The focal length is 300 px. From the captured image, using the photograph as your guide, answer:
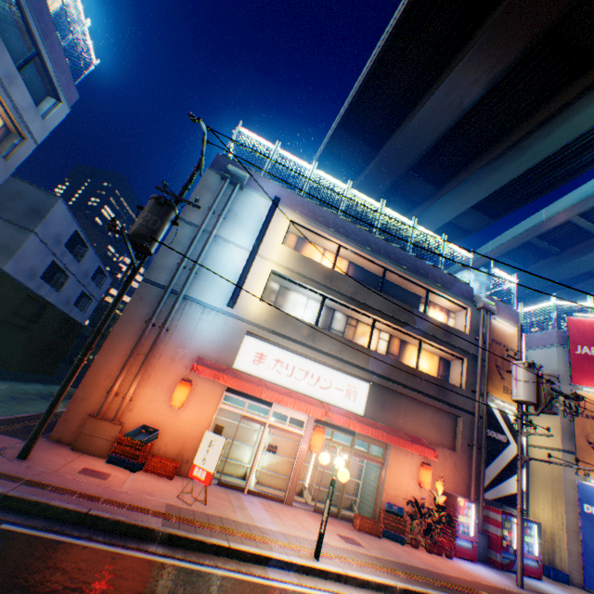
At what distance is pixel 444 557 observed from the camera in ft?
35.4

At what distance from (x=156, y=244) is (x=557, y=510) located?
72.9 ft

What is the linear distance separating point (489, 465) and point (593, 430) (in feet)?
22.8

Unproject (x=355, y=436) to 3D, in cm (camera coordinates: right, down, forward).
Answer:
(243, 584, 1242)

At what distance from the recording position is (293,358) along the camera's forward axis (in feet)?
41.3

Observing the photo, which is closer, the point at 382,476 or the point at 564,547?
the point at 382,476

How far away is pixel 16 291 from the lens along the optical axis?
66.1ft

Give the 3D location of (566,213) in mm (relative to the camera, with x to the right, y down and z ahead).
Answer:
(22738, -7084, 25047)

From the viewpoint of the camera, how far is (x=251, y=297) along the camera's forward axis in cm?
1252

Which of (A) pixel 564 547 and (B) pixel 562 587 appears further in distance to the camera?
(A) pixel 564 547

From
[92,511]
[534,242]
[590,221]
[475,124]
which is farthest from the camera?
[534,242]

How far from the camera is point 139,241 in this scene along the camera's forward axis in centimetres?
733

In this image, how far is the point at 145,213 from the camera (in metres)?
8.38

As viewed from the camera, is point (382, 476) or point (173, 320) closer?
point (173, 320)

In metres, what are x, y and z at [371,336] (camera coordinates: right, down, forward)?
(3.57, 1.89, 14.21)

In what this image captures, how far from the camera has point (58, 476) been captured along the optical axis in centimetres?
654

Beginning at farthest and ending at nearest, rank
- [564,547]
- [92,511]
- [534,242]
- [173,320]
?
[534,242] > [564,547] > [173,320] > [92,511]

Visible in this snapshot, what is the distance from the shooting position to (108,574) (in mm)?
4324

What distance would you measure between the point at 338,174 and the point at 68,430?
28527 mm

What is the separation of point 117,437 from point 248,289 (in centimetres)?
678

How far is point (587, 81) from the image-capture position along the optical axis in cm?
1695

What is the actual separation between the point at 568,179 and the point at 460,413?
2167 cm

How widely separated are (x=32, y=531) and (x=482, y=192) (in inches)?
1206
